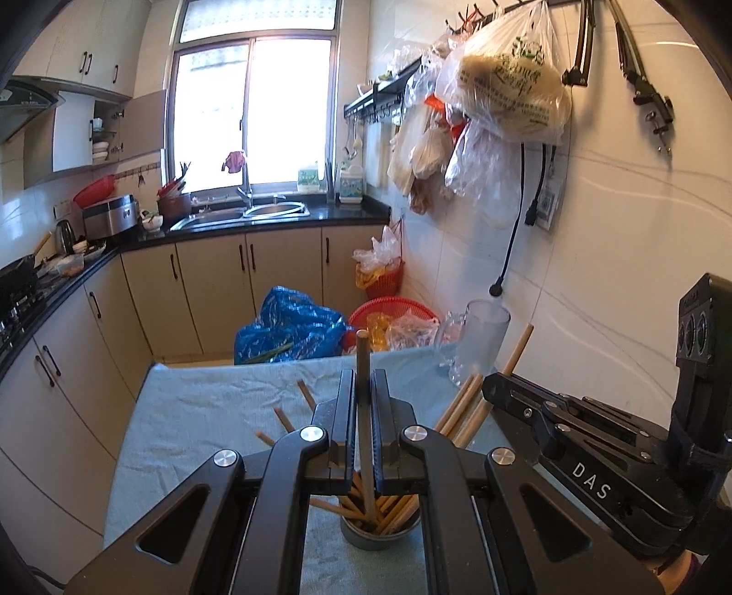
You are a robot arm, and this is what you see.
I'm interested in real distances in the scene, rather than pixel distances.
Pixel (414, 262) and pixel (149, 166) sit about 176.0 centimeters from each other.
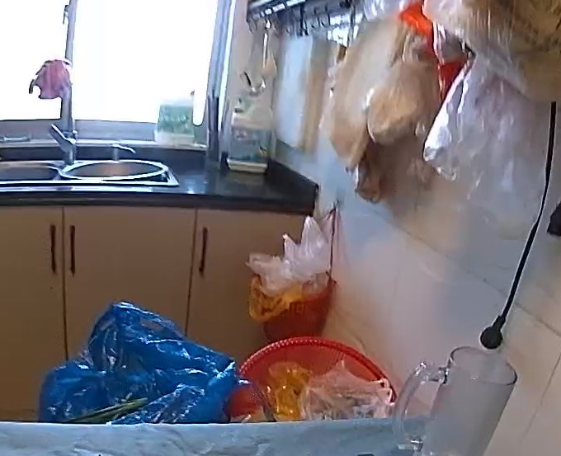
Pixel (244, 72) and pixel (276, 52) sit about 13.6 centimeters from each other.
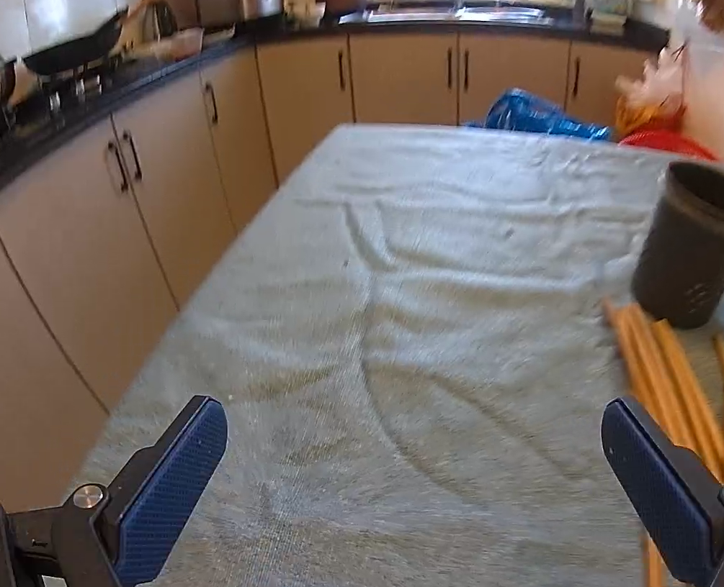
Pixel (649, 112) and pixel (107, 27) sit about 150.8 centimeters from each other.
